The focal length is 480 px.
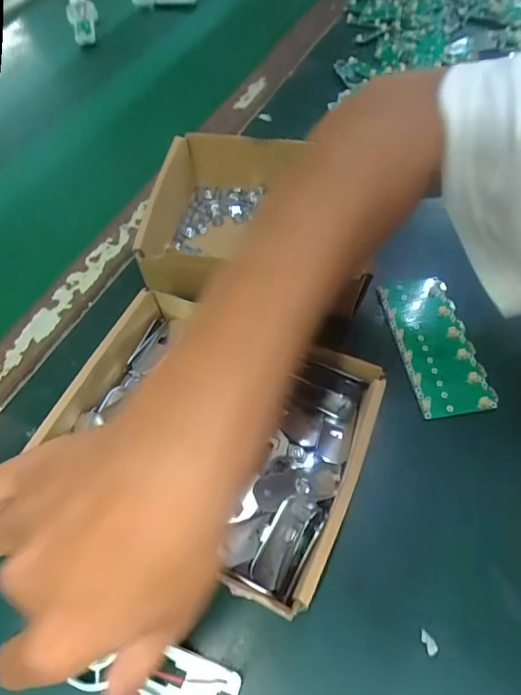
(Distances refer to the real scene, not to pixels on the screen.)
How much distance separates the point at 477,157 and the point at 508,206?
0.097 ft

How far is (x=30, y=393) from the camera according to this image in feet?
1.09

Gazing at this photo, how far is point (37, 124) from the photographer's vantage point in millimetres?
808

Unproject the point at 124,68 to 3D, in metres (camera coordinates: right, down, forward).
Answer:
(-0.217, -0.446, 0.744)

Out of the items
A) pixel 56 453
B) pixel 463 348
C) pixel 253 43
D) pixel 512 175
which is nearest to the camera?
pixel 56 453

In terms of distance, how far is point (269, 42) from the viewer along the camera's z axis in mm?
1035

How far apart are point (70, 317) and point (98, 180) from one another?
0.68 m

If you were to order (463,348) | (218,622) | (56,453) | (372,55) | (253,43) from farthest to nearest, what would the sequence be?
(253,43)
(372,55)
(463,348)
(218,622)
(56,453)

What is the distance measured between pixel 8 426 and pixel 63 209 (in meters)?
0.74

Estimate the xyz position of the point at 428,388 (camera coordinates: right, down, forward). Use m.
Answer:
(0.114, 0.028, 0.332)

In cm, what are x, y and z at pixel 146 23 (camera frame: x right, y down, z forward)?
(-16.7, -47.0, 67.6)

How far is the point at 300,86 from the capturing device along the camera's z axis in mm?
522

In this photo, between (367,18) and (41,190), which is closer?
(367,18)

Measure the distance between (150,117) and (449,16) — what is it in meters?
0.53

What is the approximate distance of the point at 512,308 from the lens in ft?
1.00

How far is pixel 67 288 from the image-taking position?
1.249ft

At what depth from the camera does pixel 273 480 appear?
0.27m

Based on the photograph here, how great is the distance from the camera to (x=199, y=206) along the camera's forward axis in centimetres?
42.2

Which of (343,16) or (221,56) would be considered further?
(221,56)

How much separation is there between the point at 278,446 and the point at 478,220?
167 mm

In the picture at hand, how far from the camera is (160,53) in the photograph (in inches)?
28.85

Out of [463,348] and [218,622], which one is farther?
[463,348]

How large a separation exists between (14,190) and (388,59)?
0.71 m
